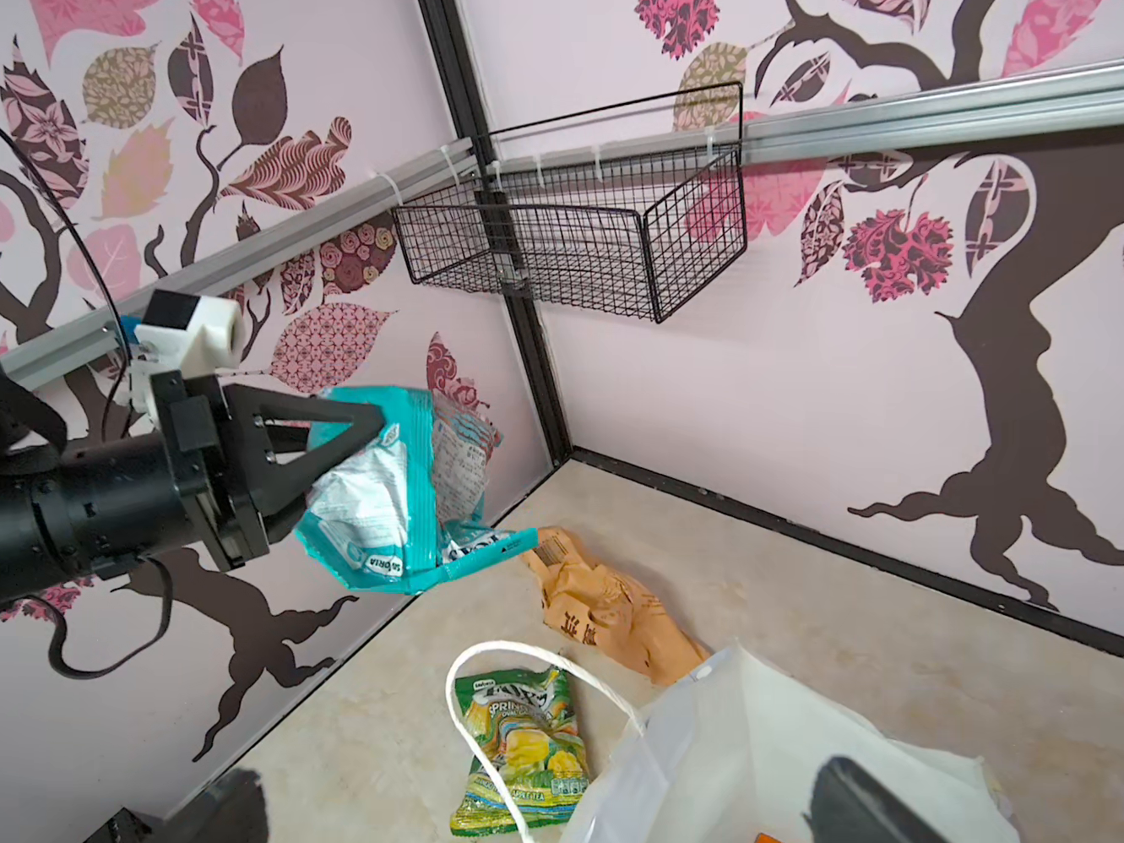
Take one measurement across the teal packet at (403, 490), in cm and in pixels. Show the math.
Real span ≈ 9.7 cm
Edges: (315, 558), (460, 448)
Span in the image = √((460 − 315)² + (558 − 448)²) = 182 px
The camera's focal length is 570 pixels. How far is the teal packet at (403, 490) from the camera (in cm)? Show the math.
Depth = focal length × real span ÷ span in the image = 570 × 9.7 ÷ 182 = 30.4 cm
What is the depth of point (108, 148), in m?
0.51
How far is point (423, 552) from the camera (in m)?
0.28
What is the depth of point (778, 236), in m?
0.56
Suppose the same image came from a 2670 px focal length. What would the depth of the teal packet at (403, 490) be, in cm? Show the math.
Depth = focal length × real span ÷ span in the image = 2670 × 9.7 ÷ 182 = 142.3 cm
